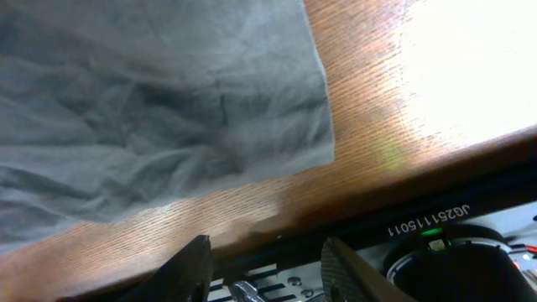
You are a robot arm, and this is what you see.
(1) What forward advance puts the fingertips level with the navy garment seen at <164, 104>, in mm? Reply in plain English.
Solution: The navy garment seen at <164, 104> lies ahead of the gripper tips, along the gripper axis, by 58 mm.
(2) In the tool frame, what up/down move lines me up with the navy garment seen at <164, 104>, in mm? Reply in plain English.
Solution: The TCP, moving up or down in the gripper's own frame to center on the navy garment seen at <164, 104>, needs to go 36 mm up.
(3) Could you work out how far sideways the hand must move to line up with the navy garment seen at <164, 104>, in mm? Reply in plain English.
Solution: The left/right displacement of the navy garment seen at <164, 104> relative to the tool tip is 49 mm left.
